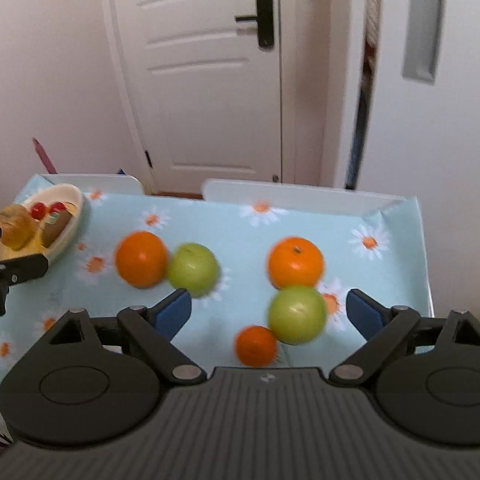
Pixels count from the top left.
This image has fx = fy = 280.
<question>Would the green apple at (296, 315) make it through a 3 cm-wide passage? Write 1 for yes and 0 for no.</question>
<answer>0</answer>
